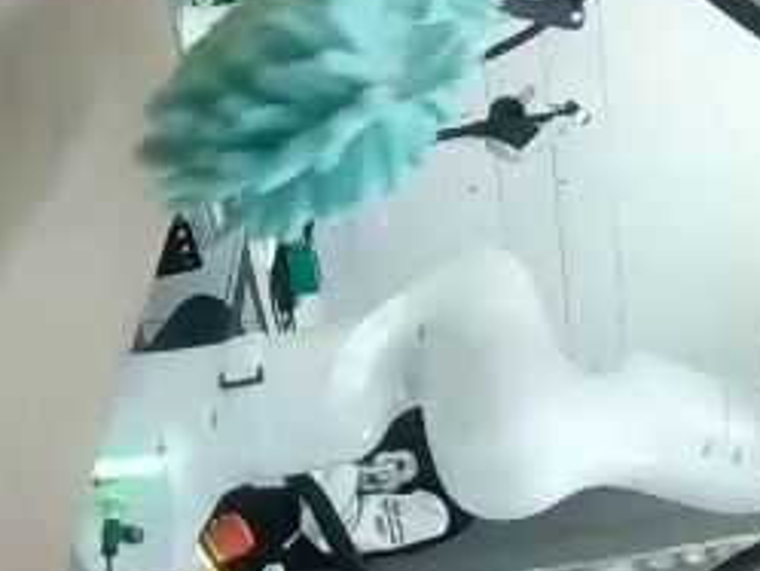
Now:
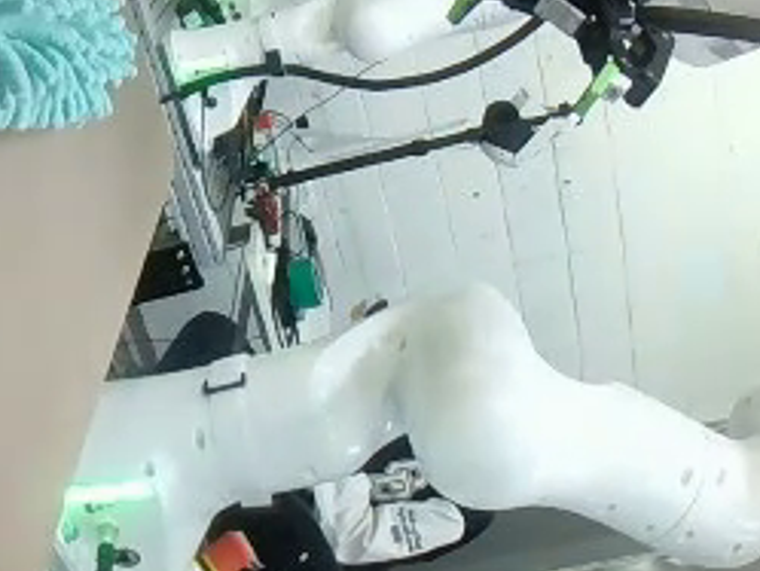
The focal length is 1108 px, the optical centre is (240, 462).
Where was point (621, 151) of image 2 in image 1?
[621, 152]
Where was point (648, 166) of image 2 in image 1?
[649, 167]
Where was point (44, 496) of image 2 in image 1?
[76, 475]
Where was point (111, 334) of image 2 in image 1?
[135, 309]
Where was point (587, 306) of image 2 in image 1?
[580, 306]
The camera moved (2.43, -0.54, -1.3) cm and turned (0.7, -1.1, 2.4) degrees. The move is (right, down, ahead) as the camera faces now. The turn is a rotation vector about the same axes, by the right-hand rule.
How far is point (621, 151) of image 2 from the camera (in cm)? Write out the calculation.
Same point in image 1: (621, 152)
Lens distortion: too large to triangulate
Depth by eye ≈ 371.8 cm
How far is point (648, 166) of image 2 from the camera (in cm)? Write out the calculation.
Same point in image 1: (649, 167)
Lens distortion: too large to triangulate
Depth by eye ≈ 374.8 cm
